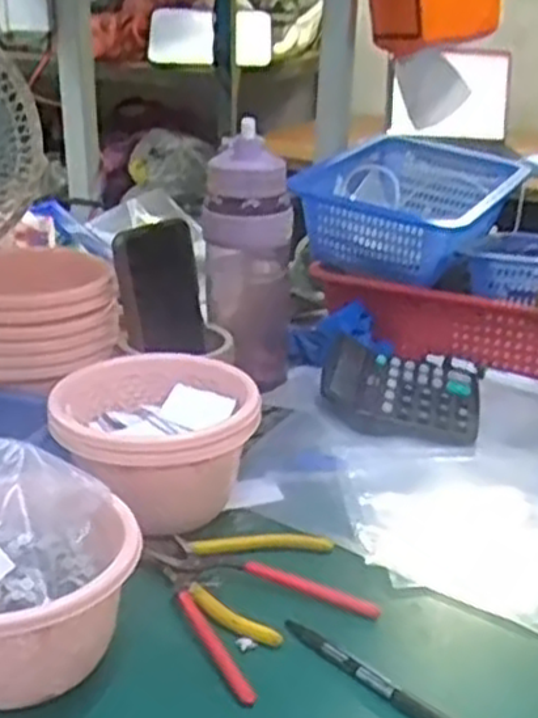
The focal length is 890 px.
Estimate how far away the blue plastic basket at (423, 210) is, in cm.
96.8
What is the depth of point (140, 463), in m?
0.619
